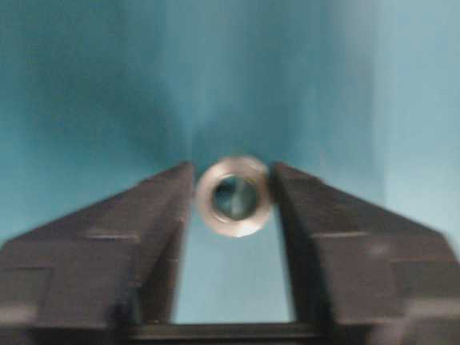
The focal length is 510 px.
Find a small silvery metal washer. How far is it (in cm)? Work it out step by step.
Pixel: (250, 170)
Opposite edges: (231, 157), (235, 236)
Span in pixels = √((235 - 231)² + (236 - 157)²) = 79 px
Real span ≈ 2.2 cm
Distance from the camera = focal length × real span / span in pixels = 510 × 2.2 / 79 = 14.2 cm
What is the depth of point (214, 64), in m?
0.15
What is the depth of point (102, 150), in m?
0.15
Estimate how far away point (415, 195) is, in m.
0.15
